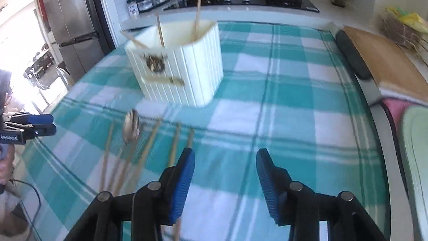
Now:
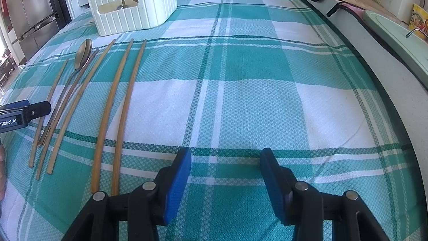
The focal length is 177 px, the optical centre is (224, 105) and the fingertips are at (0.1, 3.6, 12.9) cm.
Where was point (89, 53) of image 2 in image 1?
[137, 127]
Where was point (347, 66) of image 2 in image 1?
[368, 181]
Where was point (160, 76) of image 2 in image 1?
[208, 183]
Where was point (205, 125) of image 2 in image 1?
[240, 237]
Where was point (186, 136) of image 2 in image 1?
out of view
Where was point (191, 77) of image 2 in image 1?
[233, 191]
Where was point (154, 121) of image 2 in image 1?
[203, 226]
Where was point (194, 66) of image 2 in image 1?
[237, 178]
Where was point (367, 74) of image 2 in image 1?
[384, 186]
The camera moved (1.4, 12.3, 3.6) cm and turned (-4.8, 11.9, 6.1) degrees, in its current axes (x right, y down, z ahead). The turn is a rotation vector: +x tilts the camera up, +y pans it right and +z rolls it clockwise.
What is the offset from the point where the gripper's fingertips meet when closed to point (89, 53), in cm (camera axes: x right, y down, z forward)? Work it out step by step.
Match in image 1: (137, 127)
Lens distortion: too large to triangulate
Estimated depth: about 21.8 cm
Right of the camera: about -22.1 cm
Down from the camera: about -8.3 cm
Offset = (right, down, depth) - fingertips = (-22.1, -8.3, 21.8) - (0.1, 3.6, 12.9) = (-22.2, -11.9, 8.9) cm
Between the fingers? no
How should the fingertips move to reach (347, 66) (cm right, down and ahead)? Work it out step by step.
Match in image 1: (368, 181)
Lens distortion: too large to triangulate
Estimated depth: about 19.4 cm
Right of the camera: about 16.7 cm
Down from the camera: about -5.2 cm
Offset = (right, down, depth) - fingertips = (16.7, -5.2, 19.4) - (0.1, 3.6, 12.9) = (16.6, -8.8, 6.5) cm
Between the fingers? no
